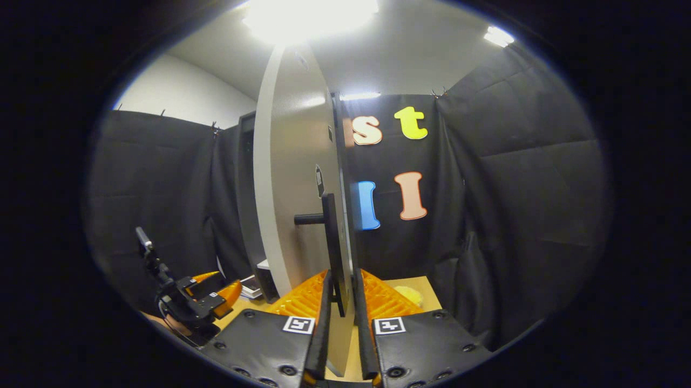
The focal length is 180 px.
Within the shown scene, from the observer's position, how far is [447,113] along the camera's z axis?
790 millimetres

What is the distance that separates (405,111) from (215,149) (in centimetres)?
138.9

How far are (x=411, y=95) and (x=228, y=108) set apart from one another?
2.245m

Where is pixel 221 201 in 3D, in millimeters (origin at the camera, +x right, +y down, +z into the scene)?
(-865, 27, 956)

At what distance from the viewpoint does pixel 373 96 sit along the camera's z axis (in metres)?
1.001

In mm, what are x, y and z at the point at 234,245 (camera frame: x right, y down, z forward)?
(-760, 366, 940)

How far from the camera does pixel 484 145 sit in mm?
567

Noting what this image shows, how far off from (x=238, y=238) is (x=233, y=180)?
17.43 inches

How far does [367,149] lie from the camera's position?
0.943m

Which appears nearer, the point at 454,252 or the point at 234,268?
the point at 454,252

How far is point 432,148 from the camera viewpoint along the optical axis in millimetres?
887

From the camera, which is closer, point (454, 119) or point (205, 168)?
point (454, 119)

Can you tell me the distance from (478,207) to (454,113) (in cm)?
60.2

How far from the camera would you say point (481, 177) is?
2.074 feet

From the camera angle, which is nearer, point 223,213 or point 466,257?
point 466,257

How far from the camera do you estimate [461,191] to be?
0.791 m

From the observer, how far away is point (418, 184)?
2.957 feet

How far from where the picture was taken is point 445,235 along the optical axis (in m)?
0.842

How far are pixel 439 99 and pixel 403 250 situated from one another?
111.1cm

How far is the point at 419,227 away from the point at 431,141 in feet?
1.882

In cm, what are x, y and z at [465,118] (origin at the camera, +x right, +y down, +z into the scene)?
(62.5, -47.4, 65.5)
